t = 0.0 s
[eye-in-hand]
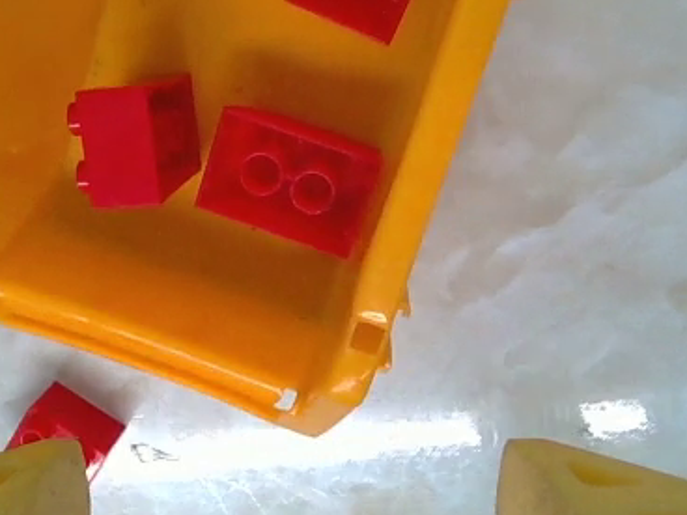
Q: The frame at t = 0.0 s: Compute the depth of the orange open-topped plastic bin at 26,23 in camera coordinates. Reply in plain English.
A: Estimated at 0.18 metres.
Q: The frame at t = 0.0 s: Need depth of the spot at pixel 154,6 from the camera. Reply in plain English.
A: The depth is 0.22 metres.
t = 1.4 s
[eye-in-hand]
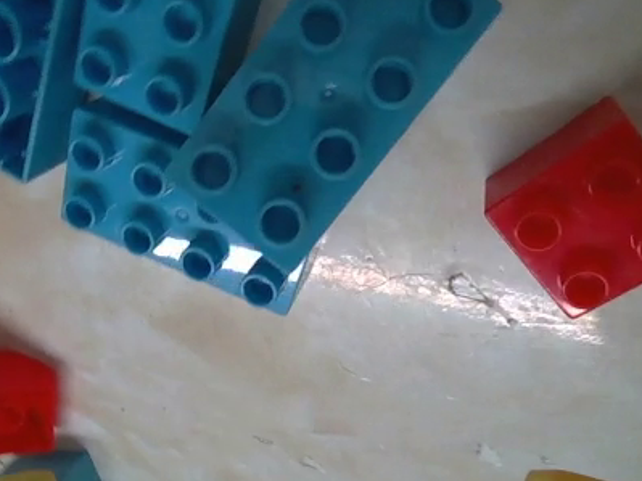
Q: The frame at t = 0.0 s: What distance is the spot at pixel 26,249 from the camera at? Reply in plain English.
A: 0.22 metres or so.
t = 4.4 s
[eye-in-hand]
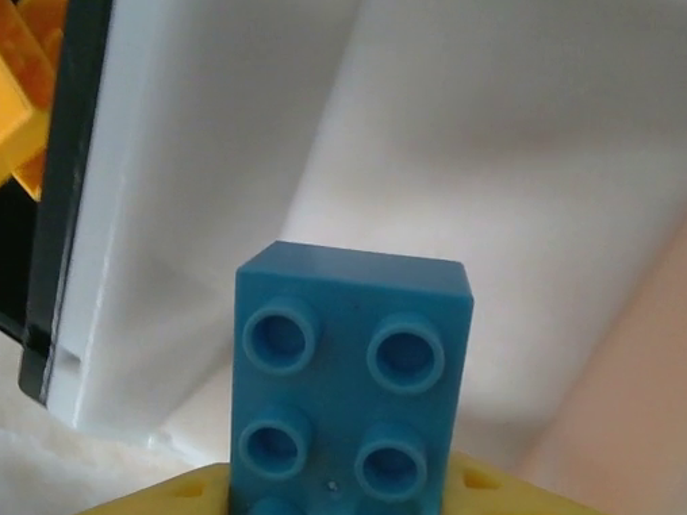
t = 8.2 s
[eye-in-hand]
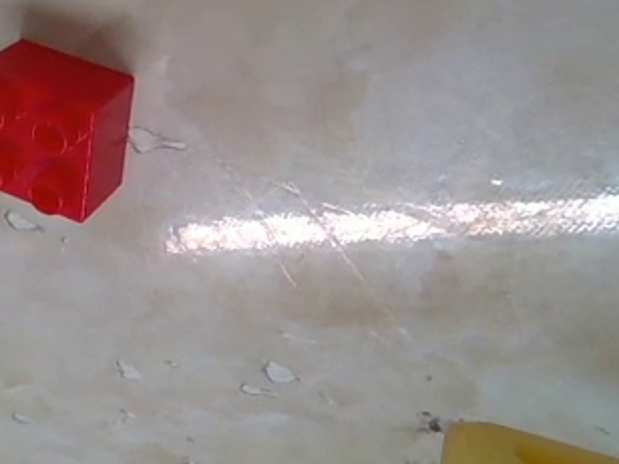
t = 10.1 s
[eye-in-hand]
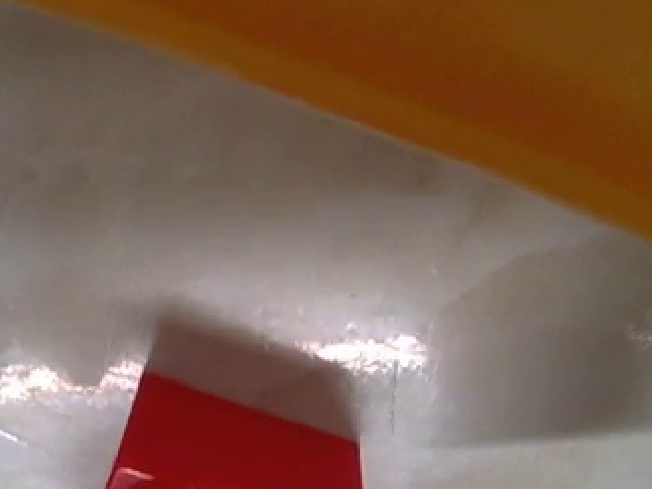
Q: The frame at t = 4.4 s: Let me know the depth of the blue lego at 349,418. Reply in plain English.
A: Depth: 0.07 metres.
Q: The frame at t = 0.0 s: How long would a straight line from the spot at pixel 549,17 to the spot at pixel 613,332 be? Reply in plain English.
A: That's roughly 0.10 metres.
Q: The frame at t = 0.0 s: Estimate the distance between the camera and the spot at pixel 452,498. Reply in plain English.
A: I'd say 0.27 metres.
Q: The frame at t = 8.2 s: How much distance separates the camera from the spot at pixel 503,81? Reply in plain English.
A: 0.16 metres, roughly.
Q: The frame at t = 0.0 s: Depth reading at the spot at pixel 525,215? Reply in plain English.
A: Approximately 0.24 metres.
